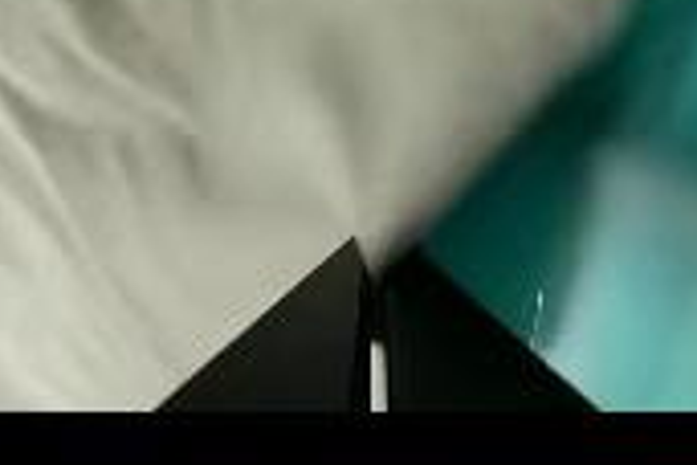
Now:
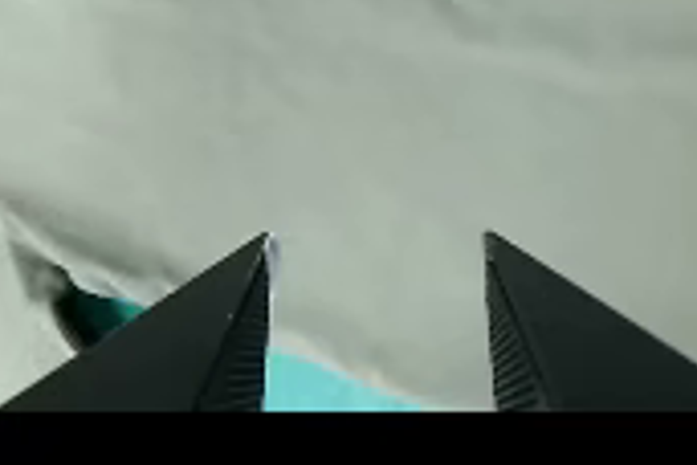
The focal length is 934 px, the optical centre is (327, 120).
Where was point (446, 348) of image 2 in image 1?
out of view
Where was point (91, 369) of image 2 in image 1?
on the gripper
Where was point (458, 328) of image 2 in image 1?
out of view
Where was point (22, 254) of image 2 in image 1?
out of view
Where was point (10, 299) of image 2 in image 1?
out of view
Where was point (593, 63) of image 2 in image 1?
out of view
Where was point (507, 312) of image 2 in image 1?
on the gripper
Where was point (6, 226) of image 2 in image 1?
out of view
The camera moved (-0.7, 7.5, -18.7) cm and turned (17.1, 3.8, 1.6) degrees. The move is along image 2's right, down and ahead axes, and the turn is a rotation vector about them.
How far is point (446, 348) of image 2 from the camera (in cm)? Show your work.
In image 1: out of view, so can't triangulate
Depth ≈ 37.1 cm
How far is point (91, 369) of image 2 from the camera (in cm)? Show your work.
In image 1: it moves with the camera, so can't triangulate
Depth ≈ 11.4 cm
